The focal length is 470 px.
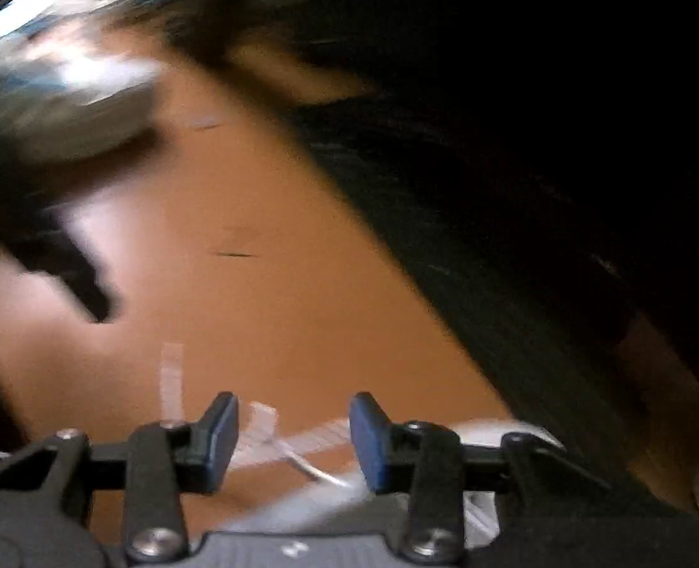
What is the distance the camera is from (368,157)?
0.413 meters

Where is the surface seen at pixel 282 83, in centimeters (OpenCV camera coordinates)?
(-6.9, -22.1, 48.4)

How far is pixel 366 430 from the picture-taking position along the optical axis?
0.354 feet

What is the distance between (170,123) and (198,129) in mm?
26

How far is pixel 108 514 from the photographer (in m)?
0.200

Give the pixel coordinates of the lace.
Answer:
(304, 464)

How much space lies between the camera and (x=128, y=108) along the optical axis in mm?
333

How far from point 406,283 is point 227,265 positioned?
0.141m

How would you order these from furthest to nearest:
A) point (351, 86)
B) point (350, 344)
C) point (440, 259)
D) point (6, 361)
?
1. point (351, 86)
2. point (440, 259)
3. point (350, 344)
4. point (6, 361)

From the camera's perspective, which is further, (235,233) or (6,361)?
(235,233)

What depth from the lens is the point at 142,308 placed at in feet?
0.924

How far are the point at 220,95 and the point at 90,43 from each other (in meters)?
0.142

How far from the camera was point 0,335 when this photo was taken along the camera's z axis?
0.231m

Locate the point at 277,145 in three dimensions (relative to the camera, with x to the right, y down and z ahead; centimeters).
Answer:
(-6.4, -12.7, 41.8)

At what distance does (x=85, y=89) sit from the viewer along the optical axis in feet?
0.963

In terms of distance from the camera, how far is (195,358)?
277 mm

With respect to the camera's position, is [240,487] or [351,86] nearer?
[240,487]

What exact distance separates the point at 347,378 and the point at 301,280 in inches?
3.13
